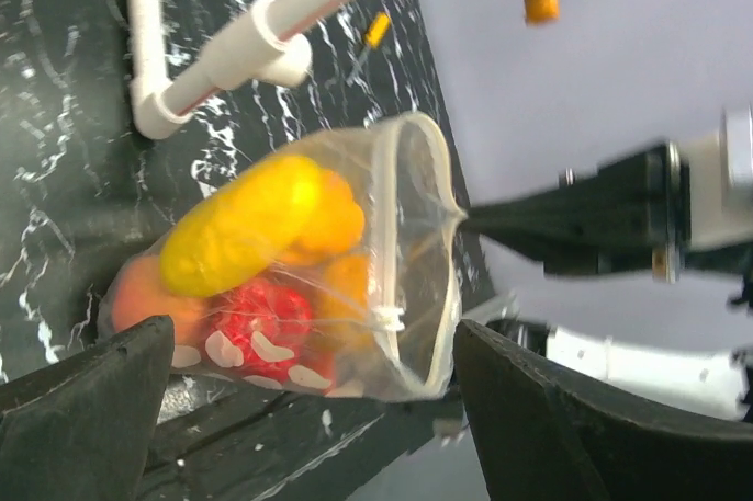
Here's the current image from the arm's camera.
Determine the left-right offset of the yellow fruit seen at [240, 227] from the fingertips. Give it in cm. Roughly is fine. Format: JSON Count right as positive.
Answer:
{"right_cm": -4}
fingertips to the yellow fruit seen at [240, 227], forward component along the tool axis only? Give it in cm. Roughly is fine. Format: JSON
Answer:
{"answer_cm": 11}
